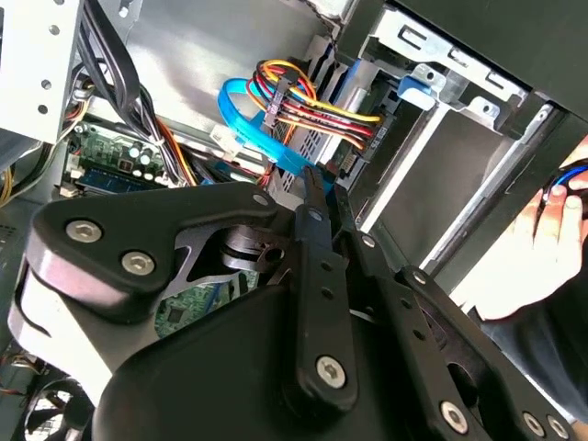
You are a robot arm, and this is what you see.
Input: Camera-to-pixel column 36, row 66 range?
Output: 131 millimetres.
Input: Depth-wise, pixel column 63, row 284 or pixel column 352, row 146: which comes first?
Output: Pixel column 63, row 284.
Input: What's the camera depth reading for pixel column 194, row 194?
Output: 102 millimetres.
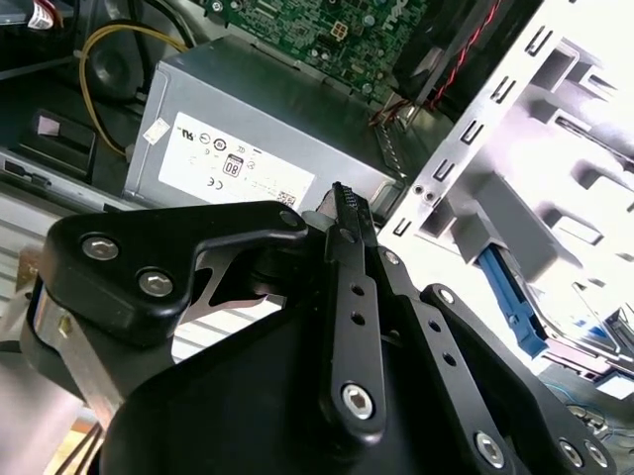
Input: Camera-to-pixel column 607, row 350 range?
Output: 295 millimetres.
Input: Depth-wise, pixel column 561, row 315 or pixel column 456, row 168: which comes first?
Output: Pixel column 456, row 168.
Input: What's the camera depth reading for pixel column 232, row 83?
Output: 209 millimetres.
